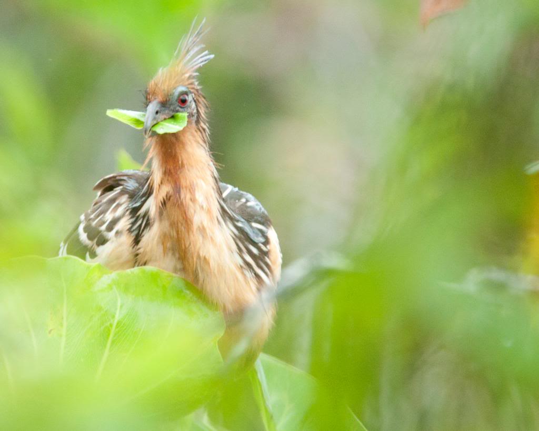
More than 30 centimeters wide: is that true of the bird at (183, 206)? Nope
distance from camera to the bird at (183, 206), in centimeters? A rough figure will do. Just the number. 105
